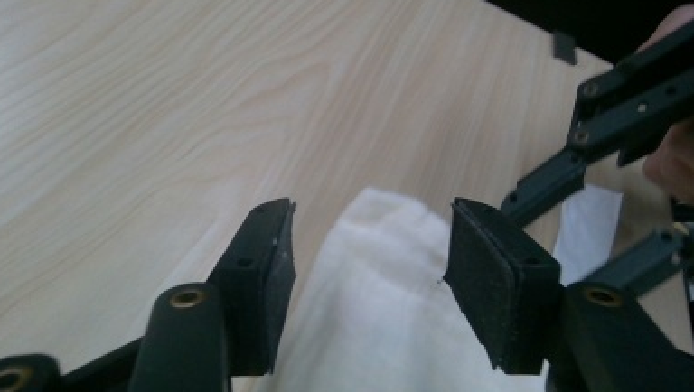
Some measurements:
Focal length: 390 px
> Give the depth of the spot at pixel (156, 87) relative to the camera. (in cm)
It's 19.7cm away.
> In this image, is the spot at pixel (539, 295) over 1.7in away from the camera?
Yes
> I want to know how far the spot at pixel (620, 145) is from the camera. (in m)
I'd say 0.160m.
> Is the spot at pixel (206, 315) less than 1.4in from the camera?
No
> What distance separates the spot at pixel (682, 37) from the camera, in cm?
It's about 15.8cm away.
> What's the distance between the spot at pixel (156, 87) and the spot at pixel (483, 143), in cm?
Best guess: 18.9cm.
